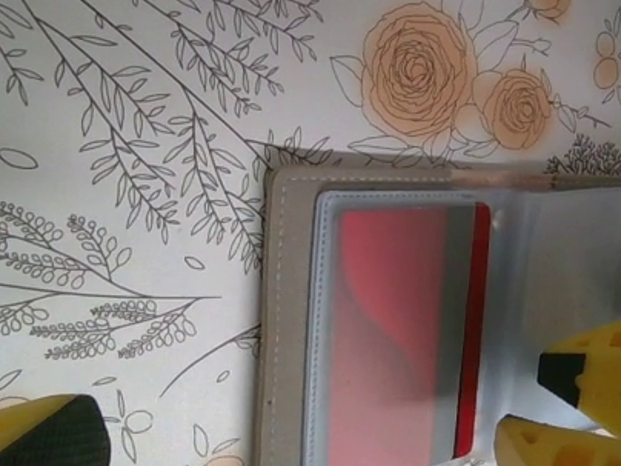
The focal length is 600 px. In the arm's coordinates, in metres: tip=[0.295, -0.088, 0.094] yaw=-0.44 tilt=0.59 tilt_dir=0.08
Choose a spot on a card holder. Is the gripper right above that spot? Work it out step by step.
Card holder: pixel (420, 285)
Going straight down, the gripper lands at: (241, 286)
Gap right in the image ≈ 0.051 m
Gap up in the image ≈ -0.006 m
Image right, in the arm's axes = (cos(yaw), sin(yaw)) = (cos(-0.44), sin(-0.44)) = (0.905, -0.426)
Image up, in the arm's axes = (-sin(yaw), cos(yaw)) = (0.426, 0.905)
Move = gap right × image right + gap up × image up = 0.051 × (0.905, -0.426) + (-0.006) × (0.426, 0.905) = (0.044, -0.027) m
New position = tip + move = (0.295, -0.088) + (0.044, -0.027) = (0.339, -0.115) m
Distance to move = √(0.044² + (-0.027)²) = 0.052 m
Lined up (within 0.02 m)? 0.052 ≥ 0.02, so no
